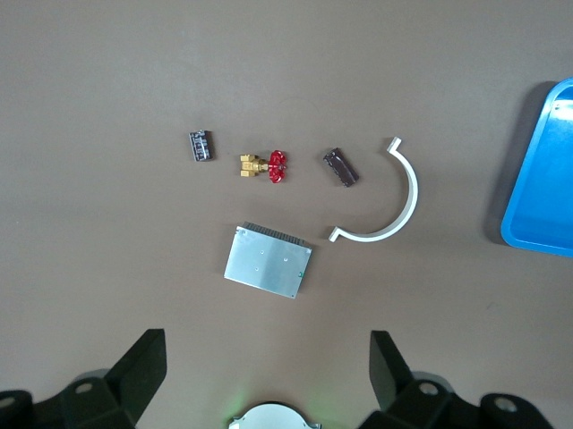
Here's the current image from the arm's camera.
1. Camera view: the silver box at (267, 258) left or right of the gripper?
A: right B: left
B: left
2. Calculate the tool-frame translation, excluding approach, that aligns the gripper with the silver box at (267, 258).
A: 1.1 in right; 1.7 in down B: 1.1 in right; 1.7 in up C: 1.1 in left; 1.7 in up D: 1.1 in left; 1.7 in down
D: 1.1 in left; 1.7 in down
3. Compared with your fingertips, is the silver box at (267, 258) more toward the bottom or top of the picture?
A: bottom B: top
B: top
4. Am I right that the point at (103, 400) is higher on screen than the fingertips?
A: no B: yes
A: no
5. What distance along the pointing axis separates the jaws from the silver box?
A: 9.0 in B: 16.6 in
B: 16.6 in
